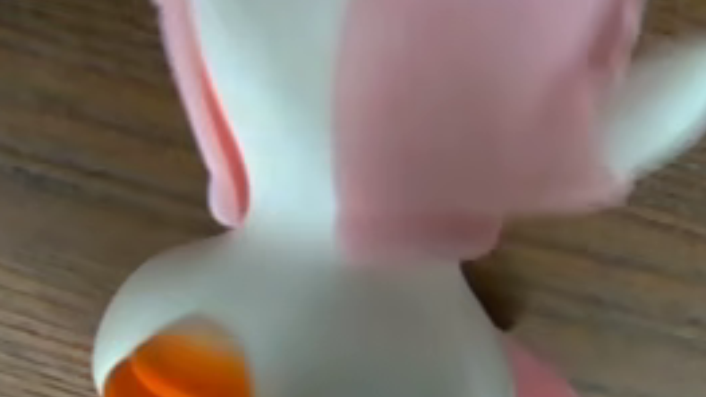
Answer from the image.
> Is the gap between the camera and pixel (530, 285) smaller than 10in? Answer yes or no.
yes
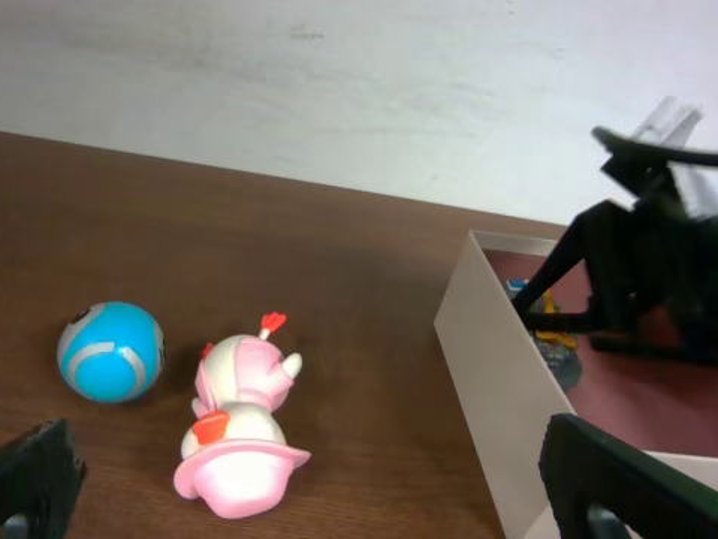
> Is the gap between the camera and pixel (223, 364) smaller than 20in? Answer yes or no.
yes
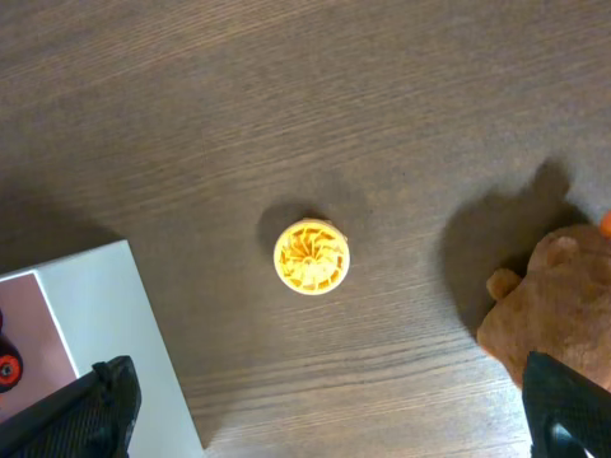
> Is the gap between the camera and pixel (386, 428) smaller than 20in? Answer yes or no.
yes
